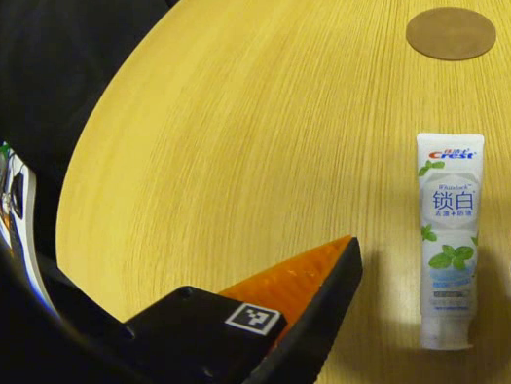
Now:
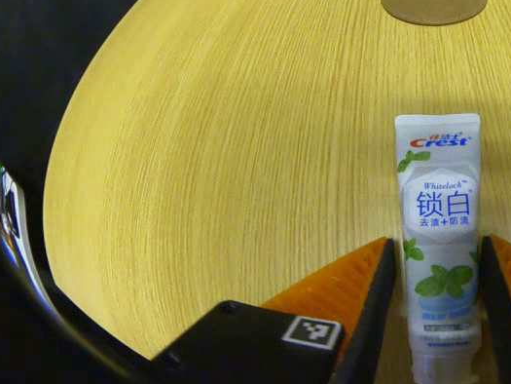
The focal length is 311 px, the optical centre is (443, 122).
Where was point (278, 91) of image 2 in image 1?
[319, 107]
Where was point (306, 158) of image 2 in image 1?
[343, 163]
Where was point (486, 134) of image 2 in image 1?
[488, 151]
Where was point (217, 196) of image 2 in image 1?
[262, 190]
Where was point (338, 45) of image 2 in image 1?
[370, 72]
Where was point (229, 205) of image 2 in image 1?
[272, 198]
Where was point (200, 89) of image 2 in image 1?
[245, 99]
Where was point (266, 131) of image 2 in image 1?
[308, 139]
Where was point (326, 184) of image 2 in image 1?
[359, 184]
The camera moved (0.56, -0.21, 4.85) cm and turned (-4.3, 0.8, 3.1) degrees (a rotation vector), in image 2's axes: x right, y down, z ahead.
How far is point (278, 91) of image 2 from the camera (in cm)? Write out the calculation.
Same point in image 1: (319, 107)
Lens distortion: too large to triangulate
Depth ≈ 19.2 cm
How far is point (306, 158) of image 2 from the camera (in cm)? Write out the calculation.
Same point in image 1: (343, 163)
Lens distortion: too large to triangulate
Depth ≈ 16.6 cm
